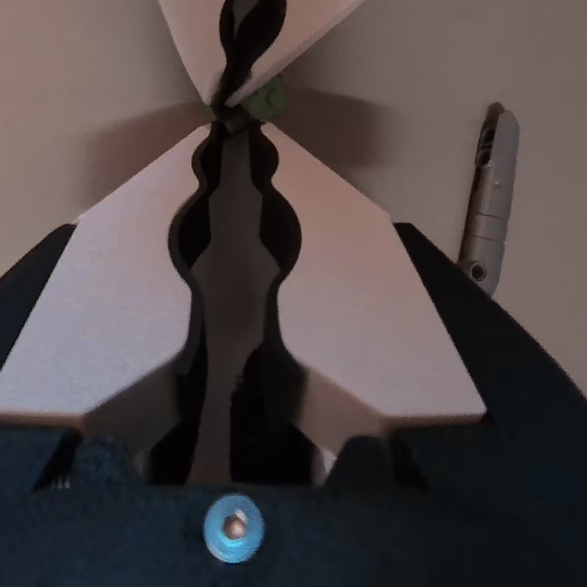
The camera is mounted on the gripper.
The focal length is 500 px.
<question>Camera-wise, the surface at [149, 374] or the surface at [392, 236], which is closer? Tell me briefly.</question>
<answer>Pretty sure it's the surface at [149, 374].</answer>
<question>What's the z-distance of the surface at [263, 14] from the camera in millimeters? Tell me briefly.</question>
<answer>Around 109 millimeters.</answer>
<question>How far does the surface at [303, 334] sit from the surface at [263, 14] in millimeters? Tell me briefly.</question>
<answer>Roughly 79 millimeters.</answer>
